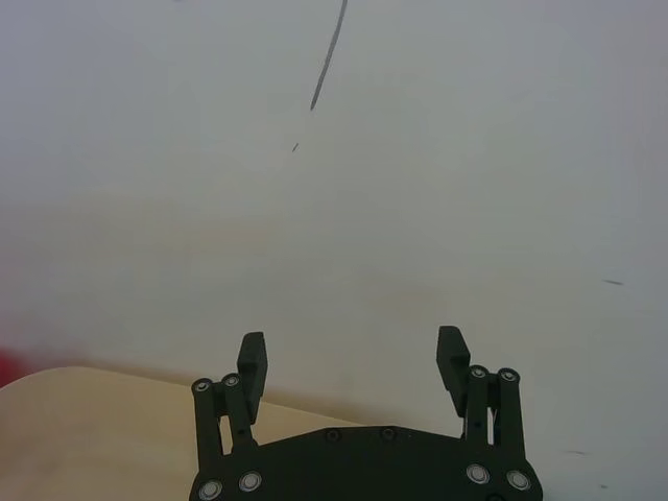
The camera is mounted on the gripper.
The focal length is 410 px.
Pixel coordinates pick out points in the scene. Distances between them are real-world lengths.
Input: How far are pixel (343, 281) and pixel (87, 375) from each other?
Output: They're about 215 mm apart.
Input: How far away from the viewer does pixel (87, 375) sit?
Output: About 314 mm.
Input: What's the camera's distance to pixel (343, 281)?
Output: Looks like 276 mm.
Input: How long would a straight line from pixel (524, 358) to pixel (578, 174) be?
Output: I'd say 136 mm.
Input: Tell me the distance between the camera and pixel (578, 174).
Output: 211 mm from the camera.
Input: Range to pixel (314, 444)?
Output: 106 mm.
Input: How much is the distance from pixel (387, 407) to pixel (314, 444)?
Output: The distance is about 242 mm.
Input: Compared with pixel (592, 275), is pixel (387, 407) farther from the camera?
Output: Yes.
